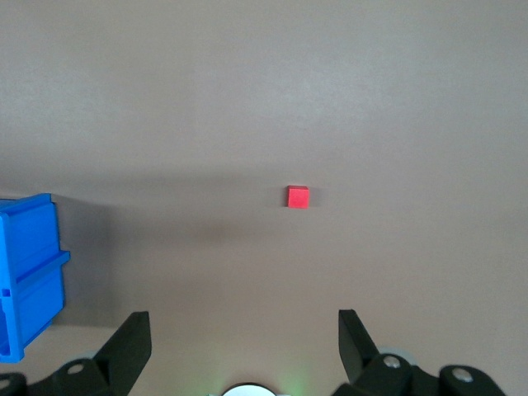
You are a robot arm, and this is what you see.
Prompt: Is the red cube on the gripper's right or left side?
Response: Right

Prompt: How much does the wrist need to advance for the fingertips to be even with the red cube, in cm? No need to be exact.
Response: 41 cm

